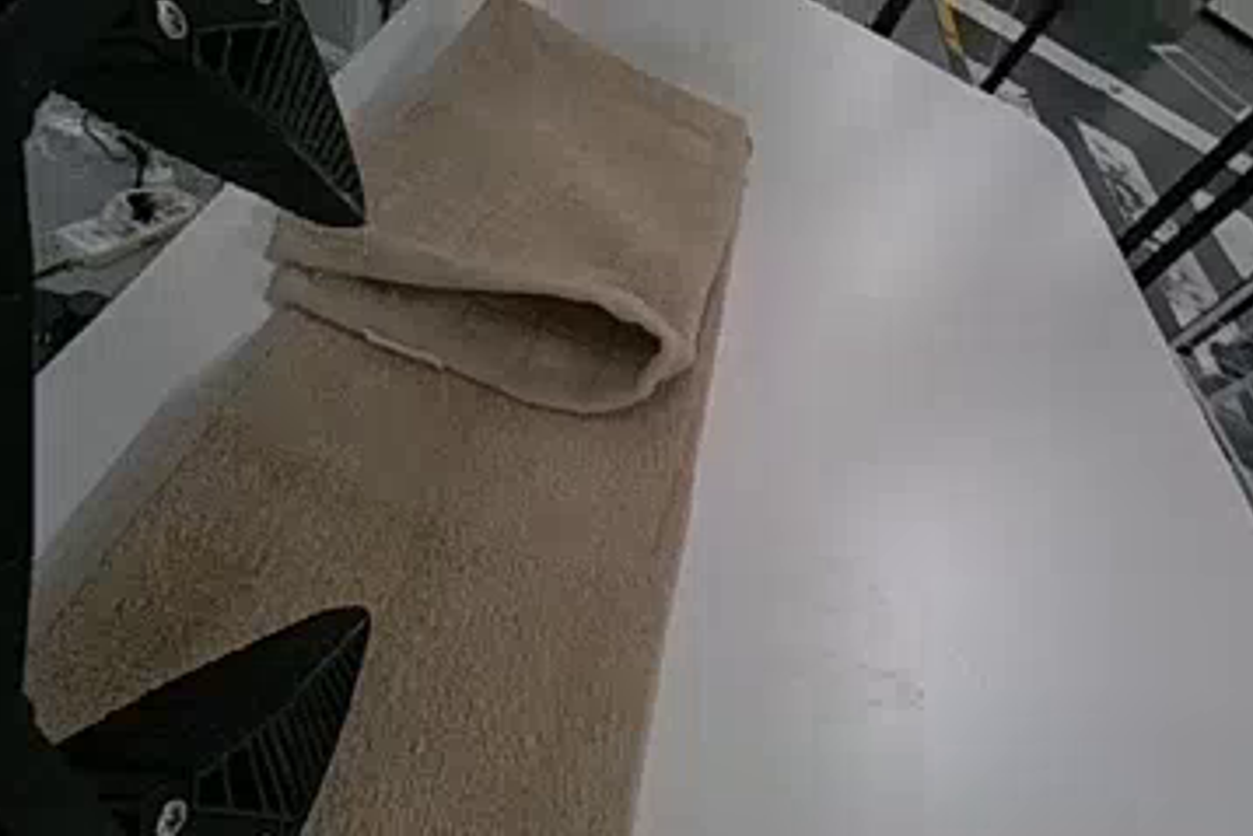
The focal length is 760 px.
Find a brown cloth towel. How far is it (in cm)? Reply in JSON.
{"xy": [526, 271], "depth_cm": 31.2}
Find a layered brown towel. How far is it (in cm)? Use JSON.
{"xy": [362, 480], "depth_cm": 24.1}
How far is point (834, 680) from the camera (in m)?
0.274
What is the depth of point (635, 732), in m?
0.223
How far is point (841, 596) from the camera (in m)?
0.300
